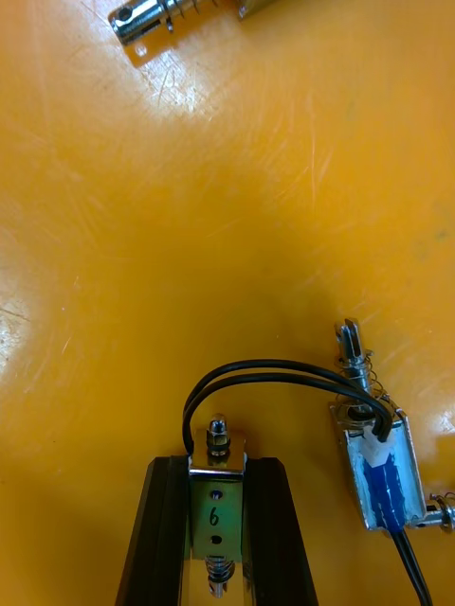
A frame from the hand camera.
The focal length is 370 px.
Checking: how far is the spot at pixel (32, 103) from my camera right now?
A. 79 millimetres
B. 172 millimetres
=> A
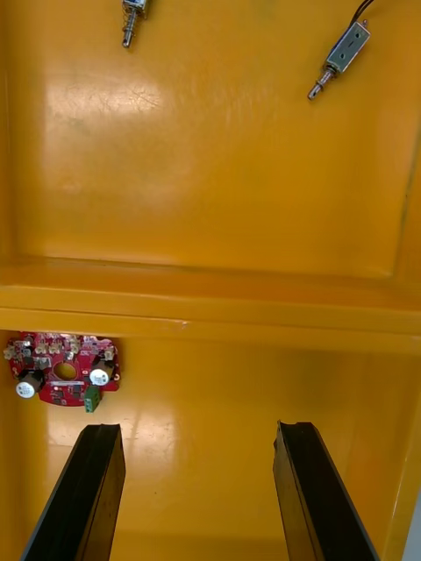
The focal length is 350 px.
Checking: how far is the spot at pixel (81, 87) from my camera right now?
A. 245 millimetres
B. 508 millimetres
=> A
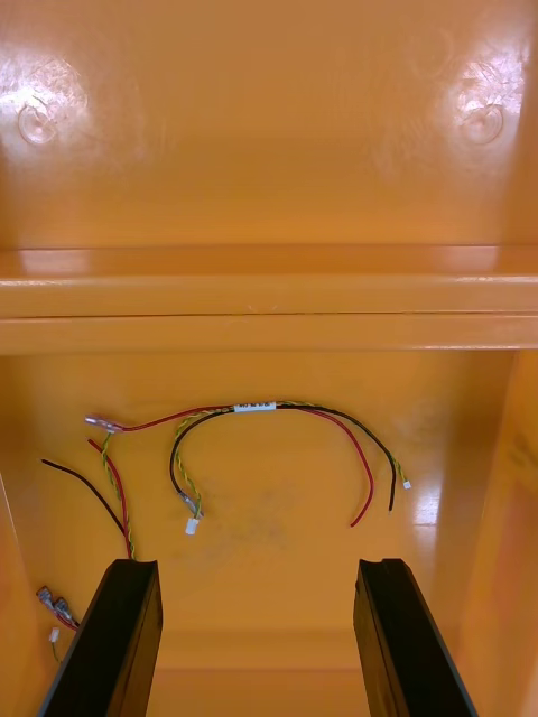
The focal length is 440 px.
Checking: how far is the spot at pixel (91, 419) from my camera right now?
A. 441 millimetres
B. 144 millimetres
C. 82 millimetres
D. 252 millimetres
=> D
